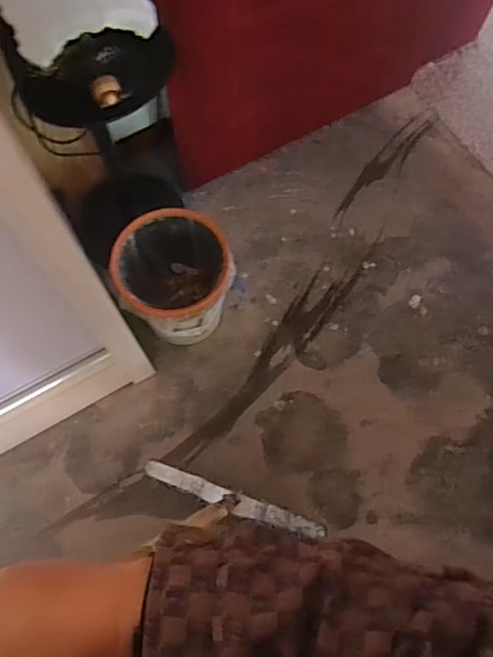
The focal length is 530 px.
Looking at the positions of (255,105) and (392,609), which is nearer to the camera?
(392,609)

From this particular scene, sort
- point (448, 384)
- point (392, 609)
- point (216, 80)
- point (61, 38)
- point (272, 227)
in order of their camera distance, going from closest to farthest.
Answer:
point (392, 609)
point (61, 38)
point (216, 80)
point (448, 384)
point (272, 227)

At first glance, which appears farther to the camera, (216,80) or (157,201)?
(157,201)

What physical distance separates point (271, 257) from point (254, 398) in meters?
0.41

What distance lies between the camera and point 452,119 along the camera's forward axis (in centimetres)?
166.4

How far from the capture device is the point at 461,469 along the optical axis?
1.29 m

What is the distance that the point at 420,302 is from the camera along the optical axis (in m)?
1.44

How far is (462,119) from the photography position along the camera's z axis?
65.59 inches

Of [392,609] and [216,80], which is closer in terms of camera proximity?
[392,609]

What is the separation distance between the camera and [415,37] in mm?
1519

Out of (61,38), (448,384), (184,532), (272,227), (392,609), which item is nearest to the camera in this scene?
(392,609)

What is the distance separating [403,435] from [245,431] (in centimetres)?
39.4

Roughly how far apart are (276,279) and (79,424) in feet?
2.12

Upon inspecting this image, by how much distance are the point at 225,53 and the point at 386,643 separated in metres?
1.21

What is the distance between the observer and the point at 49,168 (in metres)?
1.40

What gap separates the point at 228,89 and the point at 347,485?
1.01 metres

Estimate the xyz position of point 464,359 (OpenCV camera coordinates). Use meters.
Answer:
(0.576, 0.082, 1.389)

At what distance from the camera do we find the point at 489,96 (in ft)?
5.56

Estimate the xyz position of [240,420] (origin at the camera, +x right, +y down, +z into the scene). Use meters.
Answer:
(-0.014, 0.229, 1.317)

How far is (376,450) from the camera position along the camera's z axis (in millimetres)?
1299

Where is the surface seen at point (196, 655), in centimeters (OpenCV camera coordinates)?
(-2.6, 16.8, 27.0)

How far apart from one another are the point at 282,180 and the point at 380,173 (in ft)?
0.99

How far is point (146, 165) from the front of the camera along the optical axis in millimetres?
1510
